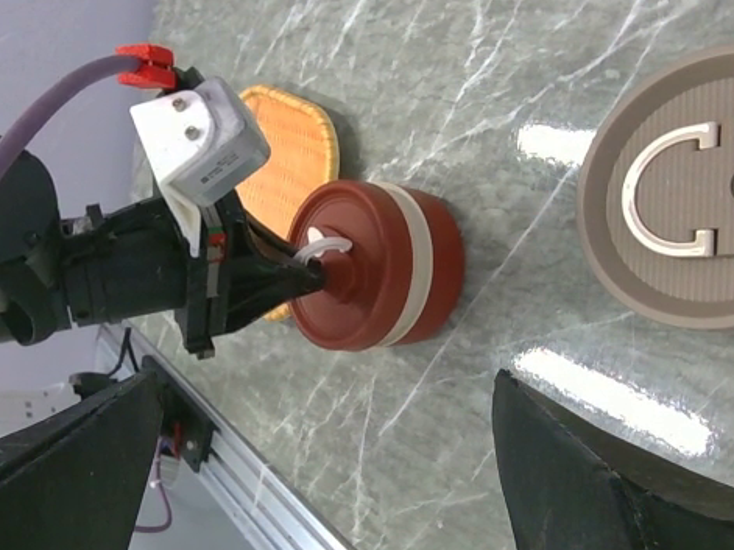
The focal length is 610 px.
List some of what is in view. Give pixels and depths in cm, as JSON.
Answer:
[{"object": "brown container", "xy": [714, 189], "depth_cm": 25.3}]

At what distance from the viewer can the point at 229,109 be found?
25.5cm

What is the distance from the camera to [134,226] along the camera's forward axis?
0.304 metres

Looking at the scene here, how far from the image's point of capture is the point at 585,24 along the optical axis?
36.7 centimetres

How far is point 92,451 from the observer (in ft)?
0.348

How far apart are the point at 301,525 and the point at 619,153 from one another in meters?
0.429

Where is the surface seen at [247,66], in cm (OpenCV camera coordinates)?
(-12.7, -21.9, 65.3)

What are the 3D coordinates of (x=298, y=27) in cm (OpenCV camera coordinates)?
(-6.5, -23.2, 58.5)

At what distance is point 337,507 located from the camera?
1.698ft

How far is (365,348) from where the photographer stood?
1.326 ft

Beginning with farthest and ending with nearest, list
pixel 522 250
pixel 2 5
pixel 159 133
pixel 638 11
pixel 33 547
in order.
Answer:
1. pixel 2 5
2. pixel 522 250
3. pixel 638 11
4. pixel 159 133
5. pixel 33 547

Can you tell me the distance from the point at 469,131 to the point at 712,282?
8.38 inches

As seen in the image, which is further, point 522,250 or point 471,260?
point 471,260

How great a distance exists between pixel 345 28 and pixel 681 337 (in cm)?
37.1

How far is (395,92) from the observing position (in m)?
0.485

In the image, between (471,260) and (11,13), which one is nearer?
(471,260)

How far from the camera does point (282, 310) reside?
544 mm

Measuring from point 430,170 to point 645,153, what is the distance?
19.5 cm
